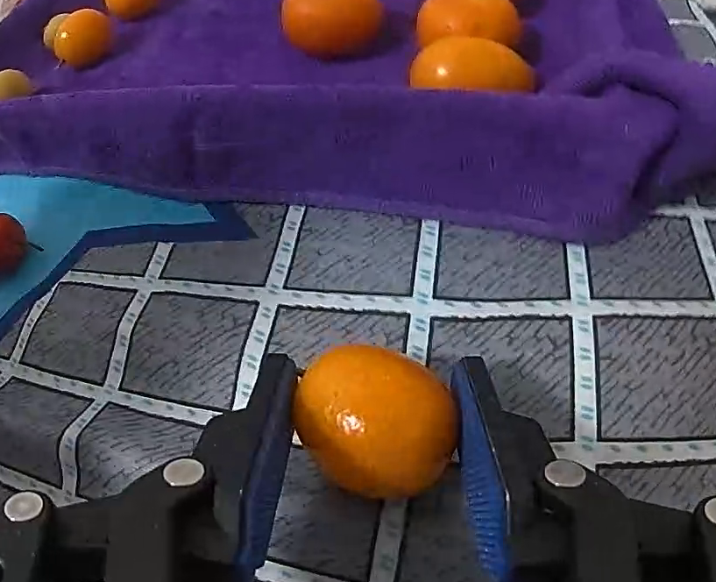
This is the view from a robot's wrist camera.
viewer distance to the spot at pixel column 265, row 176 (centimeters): 16.6
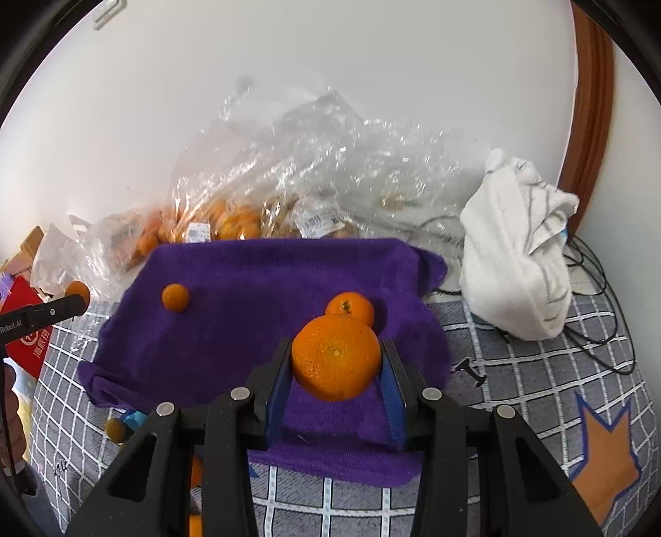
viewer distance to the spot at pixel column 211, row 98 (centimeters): 27.4
